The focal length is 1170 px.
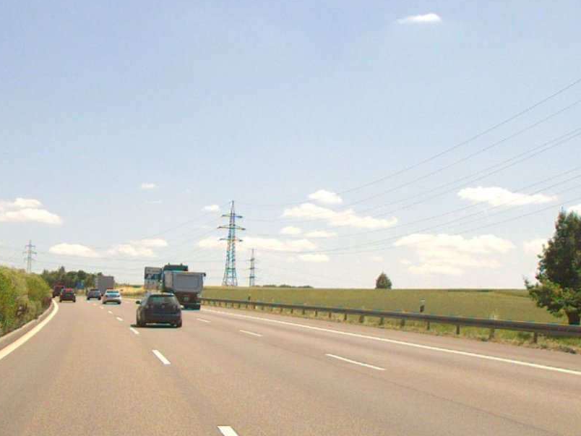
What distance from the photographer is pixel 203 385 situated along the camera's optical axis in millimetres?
18987

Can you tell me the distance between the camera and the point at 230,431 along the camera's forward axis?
42.7 feet

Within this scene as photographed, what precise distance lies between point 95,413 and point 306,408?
2.87 meters

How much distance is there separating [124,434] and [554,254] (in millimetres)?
70186

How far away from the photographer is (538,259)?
80955 mm

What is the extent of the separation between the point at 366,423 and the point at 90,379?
7.49 m

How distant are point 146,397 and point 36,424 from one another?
150 inches

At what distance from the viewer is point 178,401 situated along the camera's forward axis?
16.1 metres

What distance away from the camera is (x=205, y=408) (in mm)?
15137

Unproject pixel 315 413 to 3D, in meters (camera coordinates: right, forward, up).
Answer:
(0.31, 14.75, -2.34)

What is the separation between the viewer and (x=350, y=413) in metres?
14.8

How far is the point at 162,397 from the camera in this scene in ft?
55.0

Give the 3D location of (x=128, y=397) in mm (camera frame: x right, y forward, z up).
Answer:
(-2324, 16642, -2466)

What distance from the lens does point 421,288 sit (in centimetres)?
5137

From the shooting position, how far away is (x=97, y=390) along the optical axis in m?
17.5

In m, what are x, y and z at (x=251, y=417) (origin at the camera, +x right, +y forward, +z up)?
(-0.47, 14.20, -2.32)
